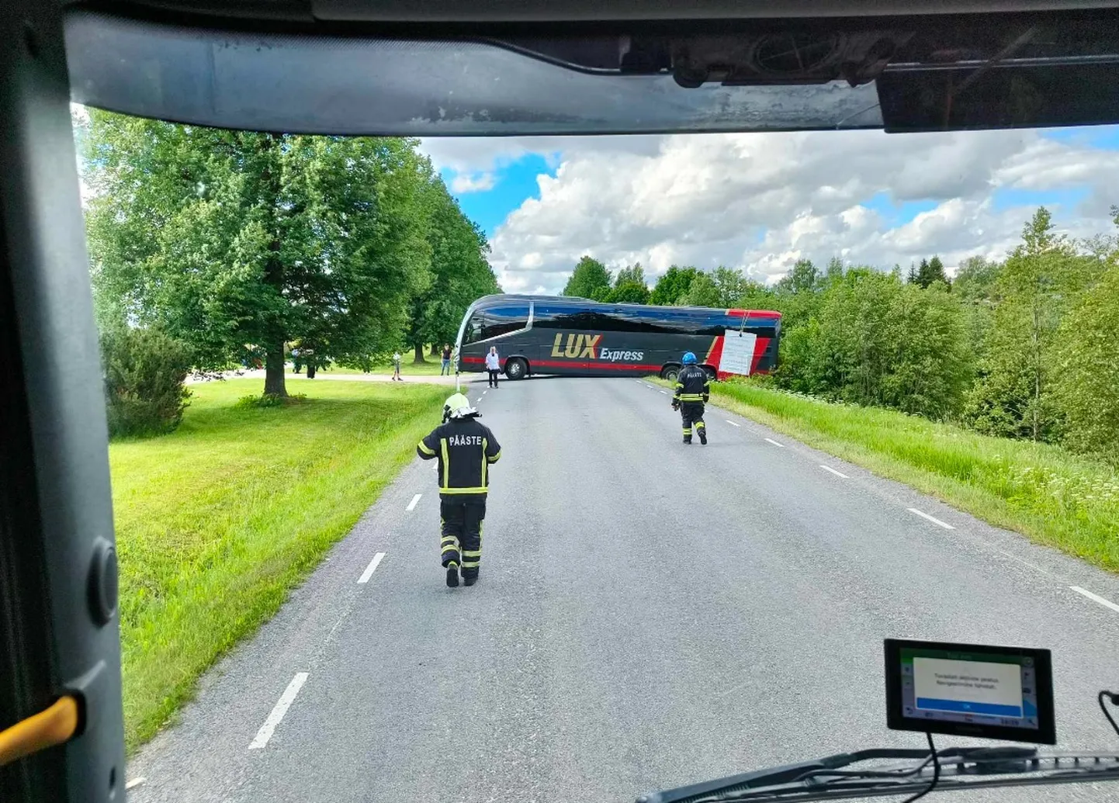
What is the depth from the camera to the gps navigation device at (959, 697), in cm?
142.2
